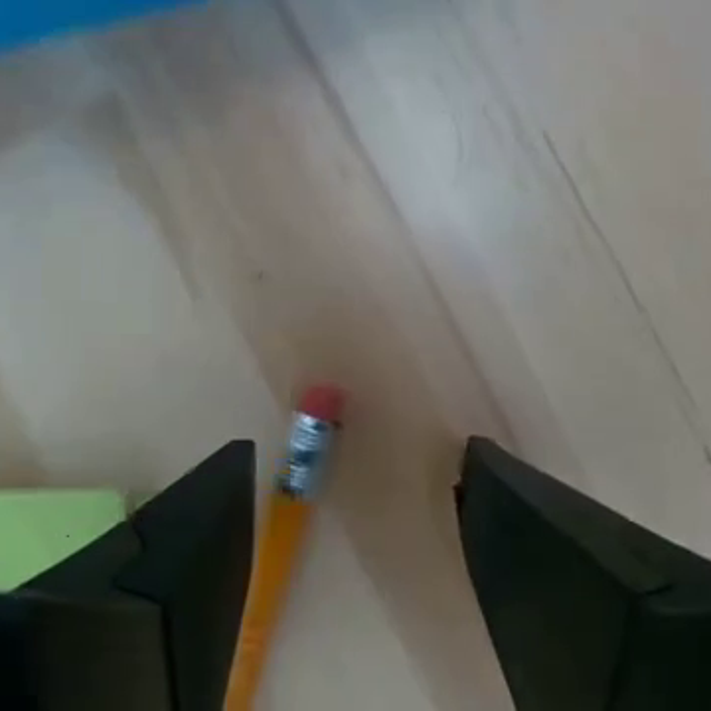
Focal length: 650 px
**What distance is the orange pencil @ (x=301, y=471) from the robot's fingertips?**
0.011 m from the fingertips.

